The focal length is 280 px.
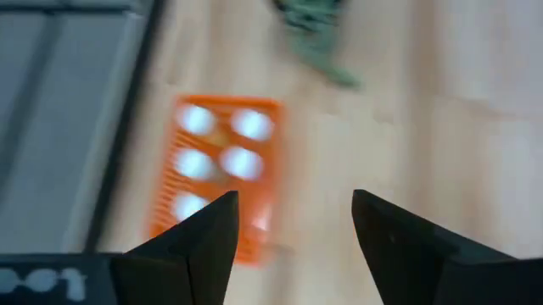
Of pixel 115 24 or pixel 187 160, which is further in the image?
pixel 115 24

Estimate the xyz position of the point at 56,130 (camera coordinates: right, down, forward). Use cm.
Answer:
(-28.9, -3.3, 36.2)

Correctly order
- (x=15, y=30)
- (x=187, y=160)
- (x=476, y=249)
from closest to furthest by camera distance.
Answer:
(x=476, y=249) < (x=187, y=160) < (x=15, y=30)

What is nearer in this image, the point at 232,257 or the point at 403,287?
the point at 403,287

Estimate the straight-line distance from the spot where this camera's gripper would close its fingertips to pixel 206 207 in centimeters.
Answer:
3.8

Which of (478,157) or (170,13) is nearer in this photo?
(478,157)

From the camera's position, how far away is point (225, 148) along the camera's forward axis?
0.831ft

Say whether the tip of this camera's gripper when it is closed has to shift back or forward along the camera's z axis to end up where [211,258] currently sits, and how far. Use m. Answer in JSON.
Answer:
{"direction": "back", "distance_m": 0.035}

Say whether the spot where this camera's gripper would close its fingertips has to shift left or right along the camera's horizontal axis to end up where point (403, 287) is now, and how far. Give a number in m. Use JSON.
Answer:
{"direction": "right", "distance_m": 0.024}

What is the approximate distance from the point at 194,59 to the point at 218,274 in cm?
32.1

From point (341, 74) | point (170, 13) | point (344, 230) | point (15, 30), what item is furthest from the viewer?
point (15, 30)

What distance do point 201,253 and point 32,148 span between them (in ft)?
1.401

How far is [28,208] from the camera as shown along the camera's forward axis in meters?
0.342

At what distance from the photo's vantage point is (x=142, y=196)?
0.317 meters

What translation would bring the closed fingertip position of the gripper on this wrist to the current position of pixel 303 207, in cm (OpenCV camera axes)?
(2.0, 3.4, 17.2)

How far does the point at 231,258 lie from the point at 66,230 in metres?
0.326

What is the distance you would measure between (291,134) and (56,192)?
0.982 ft

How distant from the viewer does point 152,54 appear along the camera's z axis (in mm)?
358

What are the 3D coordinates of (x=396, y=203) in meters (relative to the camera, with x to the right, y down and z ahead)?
(0.120, 0.047, 0.267)

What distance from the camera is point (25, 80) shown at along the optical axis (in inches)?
15.51

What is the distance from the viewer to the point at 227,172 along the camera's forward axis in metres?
0.253

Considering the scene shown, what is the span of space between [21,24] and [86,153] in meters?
0.262

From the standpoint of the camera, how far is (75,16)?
40.2 cm

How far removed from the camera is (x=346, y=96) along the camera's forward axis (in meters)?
0.302

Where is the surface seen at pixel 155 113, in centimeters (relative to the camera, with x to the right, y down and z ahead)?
(-14.6, -5.1, 33.9)

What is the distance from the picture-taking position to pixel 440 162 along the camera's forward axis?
10.58 inches

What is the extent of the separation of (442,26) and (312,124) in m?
0.179
